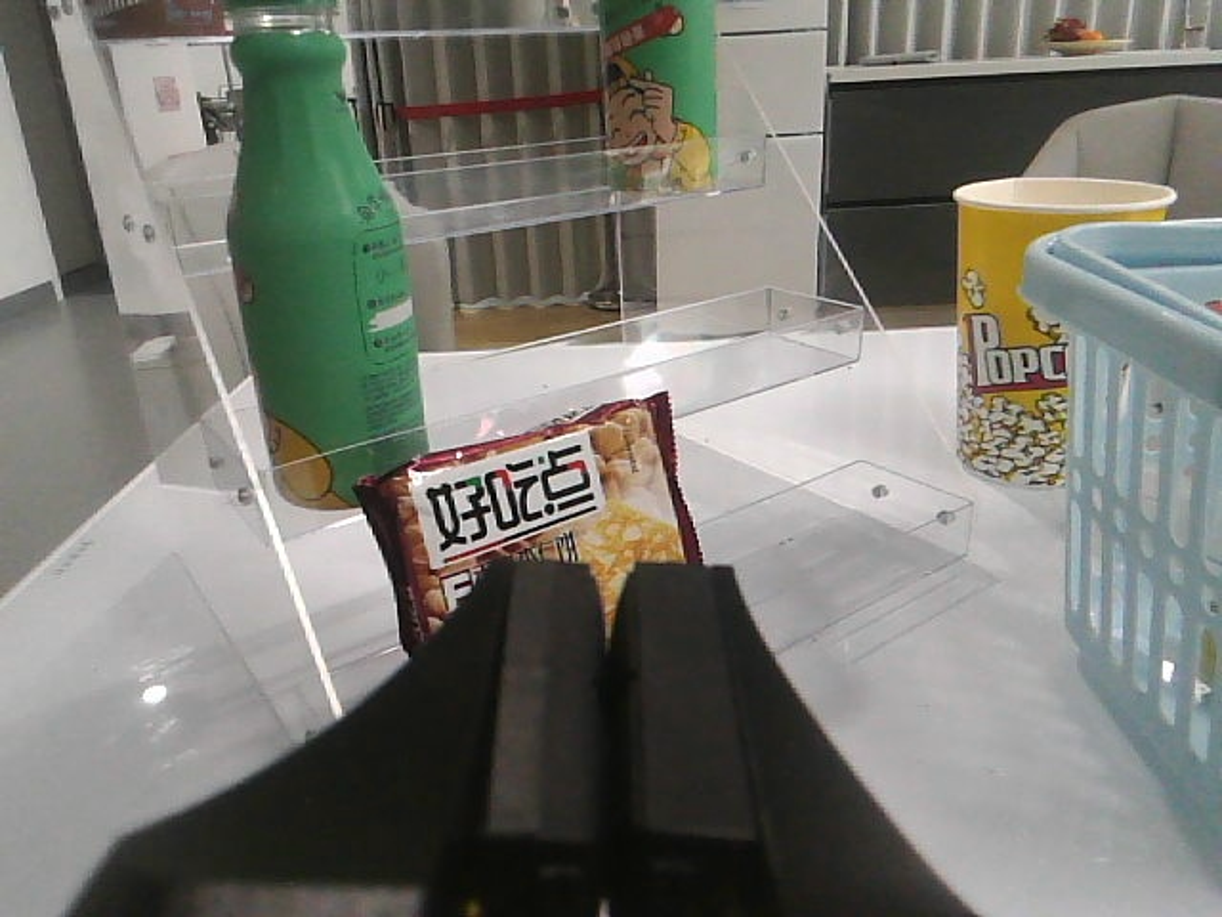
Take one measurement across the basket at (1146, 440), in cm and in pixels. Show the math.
Physical span ≈ 21.0 cm
Edge pixels: (1121, 222), (1121, 728)
Span in pixels = 728 - 222 = 506 px
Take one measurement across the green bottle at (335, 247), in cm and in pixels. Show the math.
Physical span ≈ 6.4 cm
Edge pixels: (231, 262), (403, 238)
Span in pixels = sqrt((403 - 231)^2 + (262 - 238)^2) = 174 px
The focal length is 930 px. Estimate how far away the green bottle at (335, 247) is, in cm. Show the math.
Distance = focal length * physical span / span in pixels = 930 * 6.4 / 174 = 34.2 cm
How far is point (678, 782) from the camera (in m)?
0.075
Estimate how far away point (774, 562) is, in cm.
52.3
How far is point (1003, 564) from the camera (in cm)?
50.9
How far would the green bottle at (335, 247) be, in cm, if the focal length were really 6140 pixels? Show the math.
Distance = focal length * physical span / span in pixels = 6140 * 6.4 / 174 = 225.8 cm
